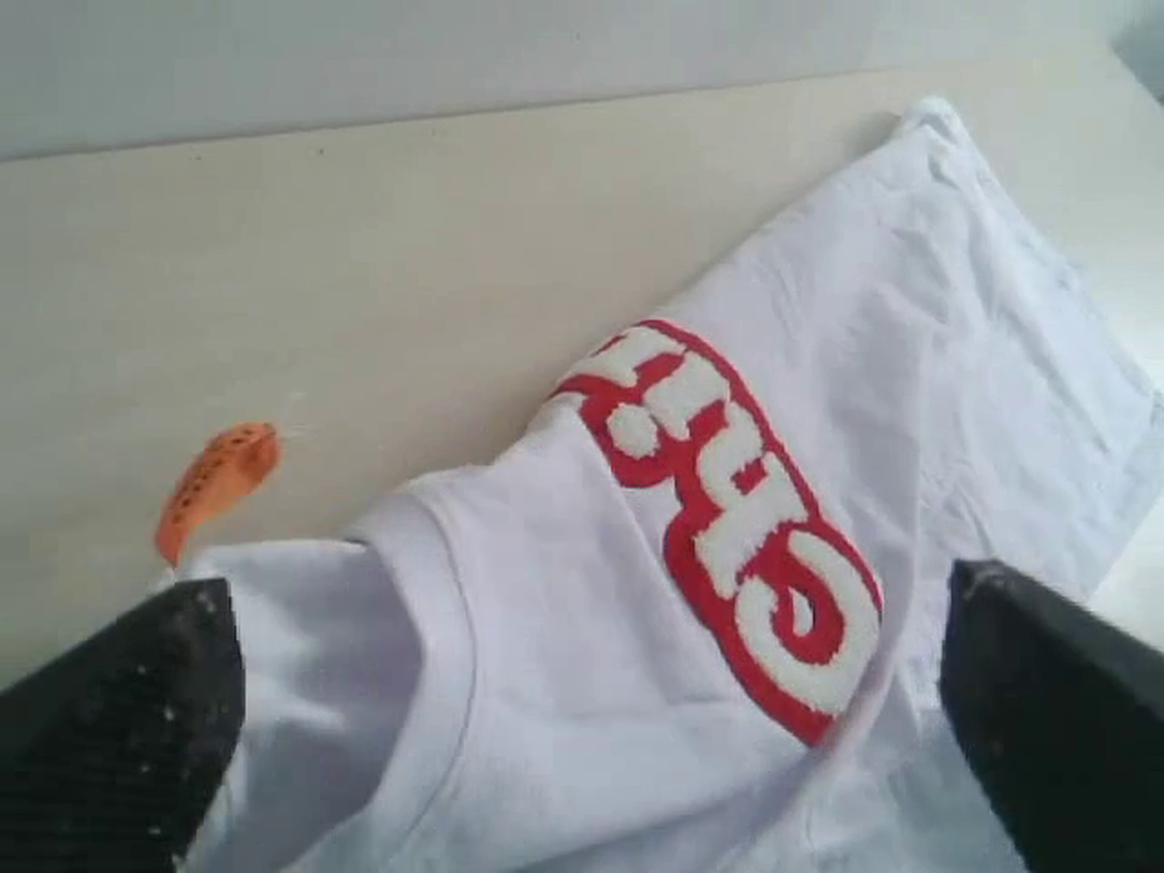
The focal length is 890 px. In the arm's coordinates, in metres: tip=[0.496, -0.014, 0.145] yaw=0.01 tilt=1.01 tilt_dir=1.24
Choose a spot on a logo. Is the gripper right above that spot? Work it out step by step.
Logo: at (786, 595)
Going straight down, the gripper lands at: (333, 782)
Gap right in the picture ~ 0.148 m
Gap up in the picture ~ 0.072 m
Picture right, in the arm's axes = (cos(yaw), sin(yaw)) = (cos(0.01), sin(0.01)) = (1.000, 0.010)
Picture up, in the arm's axes = (-sin(yaw), cos(yaw)) = (-0.010, 1.000)
Move = gap right * picture right + gap up * picture up = 0.148 * (1.000, 0.010) + 0.072 * (-0.010, 1.000) = (0.147, 0.073) m
Goal = tip + move = (0.496, -0.014) + (0.147, 0.073) = (0.643, 0.059) m
Length of the move = sqrt(0.147**2 + 0.073**2) = 0.164 m
Lined up (within 0.02 m)? 0.164 >= 0.02, so no
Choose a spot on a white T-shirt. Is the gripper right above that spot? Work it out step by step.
White T-shirt: at (637, 644)
Going straight down, the gripper lands at: (333, 782)
Gap right in the picture ~ 0.086 m
Gap up in the picture ~ 0.045 m
Picture right, in the arm's axes = (cos(yaw), sin(yaw)) = (cos(0.01), sin(0.01)) = (1.000, 0.010)
Picture up, in the arm's axes = (-sin(yaw), cos(yaw)) = (-0.010, 1.000)
Move = gap right * picture right + gap up * picture up = 0.086 * (1.000, 0.010) + 0.045 * (-0.010, 1.000) = (0.086, 0.046) m
Goal = tip + move = (0.496, -0.014) + (0.086, 0.046) = (0.582, 0.032) m
Length of the move = sqrt(0.086**2 + 0.046**2) = 0.098 m
Lined up (within 0.02 m)? 0.098 >= 0.02, so no
